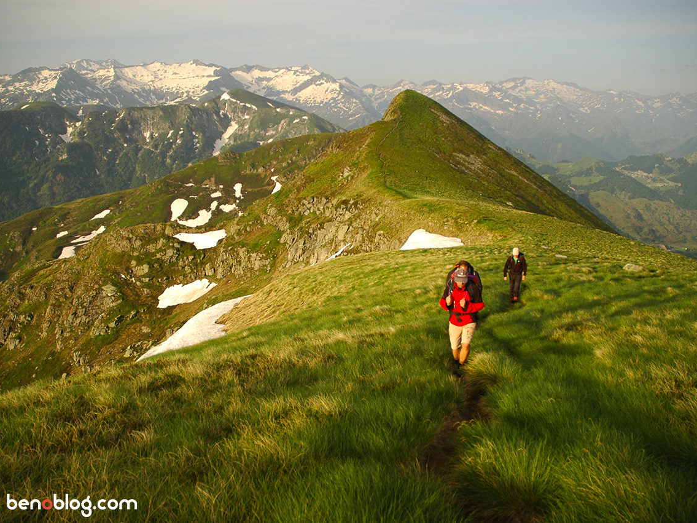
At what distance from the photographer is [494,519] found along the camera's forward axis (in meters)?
3.16

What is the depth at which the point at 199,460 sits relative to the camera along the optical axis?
11.4ft

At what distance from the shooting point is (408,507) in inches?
105

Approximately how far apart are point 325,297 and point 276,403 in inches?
708

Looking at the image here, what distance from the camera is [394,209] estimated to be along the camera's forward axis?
53.4m

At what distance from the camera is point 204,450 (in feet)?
12.0

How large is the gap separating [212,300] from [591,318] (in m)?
77.7

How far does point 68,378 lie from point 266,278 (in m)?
71.1

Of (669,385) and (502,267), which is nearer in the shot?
(669,385)

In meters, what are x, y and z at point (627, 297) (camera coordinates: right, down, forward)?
(11.52, 1.50, 13.51)

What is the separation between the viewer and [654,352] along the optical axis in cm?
640

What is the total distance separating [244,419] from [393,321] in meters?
8.25

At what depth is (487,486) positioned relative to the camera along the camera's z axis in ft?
10.6

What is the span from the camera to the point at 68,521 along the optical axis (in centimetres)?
269

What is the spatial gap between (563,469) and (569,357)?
444cm

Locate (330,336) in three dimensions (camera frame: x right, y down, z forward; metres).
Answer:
(-0.54, 2.27, 9.83)

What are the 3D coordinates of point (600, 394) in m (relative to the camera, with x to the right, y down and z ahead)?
(3.81, 2.02, 4.96)

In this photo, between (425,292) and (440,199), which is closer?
(425,292)

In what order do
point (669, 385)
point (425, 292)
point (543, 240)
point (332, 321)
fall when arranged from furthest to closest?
point (543, 240), point (425, 292), point (332, 321), point (669, 385)

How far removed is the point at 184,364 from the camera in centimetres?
788

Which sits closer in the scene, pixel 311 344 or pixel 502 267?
pixel 311 344

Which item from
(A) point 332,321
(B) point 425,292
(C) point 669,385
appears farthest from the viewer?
(B) point 425,292

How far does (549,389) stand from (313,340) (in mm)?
6220
